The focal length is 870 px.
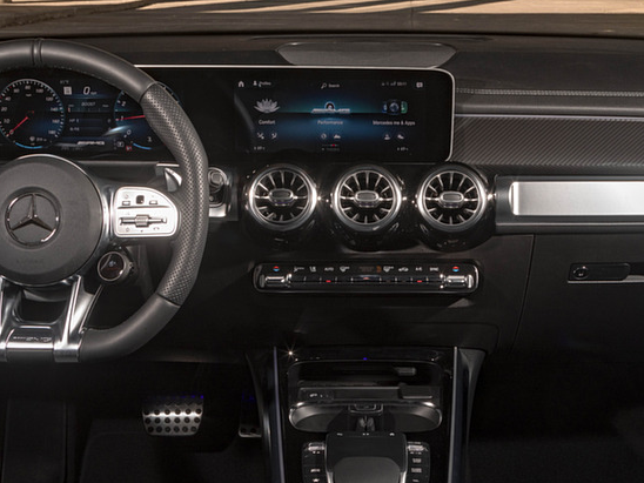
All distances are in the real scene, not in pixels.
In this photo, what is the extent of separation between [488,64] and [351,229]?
0.64 metres

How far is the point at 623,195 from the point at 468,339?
58 cm

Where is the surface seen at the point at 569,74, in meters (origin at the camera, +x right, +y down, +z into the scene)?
(0.65, -0.44, 2.29)

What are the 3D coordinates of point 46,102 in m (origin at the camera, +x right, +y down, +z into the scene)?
(-0.64, -0.32, 2.05)

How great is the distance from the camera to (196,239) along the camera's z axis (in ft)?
5.40

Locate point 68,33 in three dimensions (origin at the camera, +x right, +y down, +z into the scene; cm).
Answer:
(-73, -60, 255)

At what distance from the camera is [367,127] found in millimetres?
2132

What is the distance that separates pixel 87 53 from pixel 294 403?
1129 mm

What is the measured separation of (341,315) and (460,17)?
106 cm

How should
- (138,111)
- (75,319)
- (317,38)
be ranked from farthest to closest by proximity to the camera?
(317,38) → (138,111) → (75,319)

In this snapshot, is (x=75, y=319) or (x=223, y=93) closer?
(x=75, y=319)

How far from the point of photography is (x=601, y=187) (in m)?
2.15

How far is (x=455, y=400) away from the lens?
235 cm

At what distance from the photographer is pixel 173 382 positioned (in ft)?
9.29

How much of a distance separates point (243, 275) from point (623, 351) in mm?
1128

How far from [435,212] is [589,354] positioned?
0.77m

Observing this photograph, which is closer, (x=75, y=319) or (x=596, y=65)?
(x=75, y=319)

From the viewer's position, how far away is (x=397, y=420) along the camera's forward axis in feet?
7.60

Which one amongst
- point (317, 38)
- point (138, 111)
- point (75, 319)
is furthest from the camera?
point (317, 38)

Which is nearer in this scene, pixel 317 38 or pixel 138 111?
pixel 138 111

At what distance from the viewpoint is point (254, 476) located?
9.10 feet

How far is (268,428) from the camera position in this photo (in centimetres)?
234

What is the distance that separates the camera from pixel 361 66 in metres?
2.10
